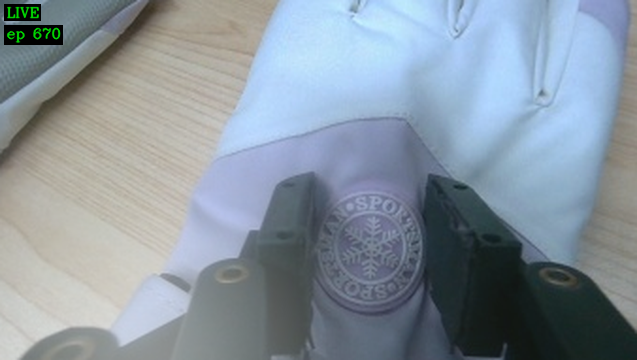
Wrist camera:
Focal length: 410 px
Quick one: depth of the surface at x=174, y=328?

6.7 centimeters

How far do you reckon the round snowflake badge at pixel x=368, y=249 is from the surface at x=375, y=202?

1.0 centimeters

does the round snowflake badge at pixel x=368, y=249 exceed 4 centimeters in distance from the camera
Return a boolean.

true

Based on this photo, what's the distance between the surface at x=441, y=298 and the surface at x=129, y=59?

16.0 centimeters

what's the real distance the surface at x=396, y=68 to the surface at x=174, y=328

8.3 centimeters

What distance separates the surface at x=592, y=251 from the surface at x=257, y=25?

15.0 centimeters

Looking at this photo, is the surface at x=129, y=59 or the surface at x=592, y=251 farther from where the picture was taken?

the surface at x=129, y=59

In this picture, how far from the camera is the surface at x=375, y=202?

8.7 centimeters

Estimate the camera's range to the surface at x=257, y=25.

17.8 centimeters

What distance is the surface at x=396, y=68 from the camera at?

11.0 centimeters

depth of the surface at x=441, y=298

8.0 centimeters

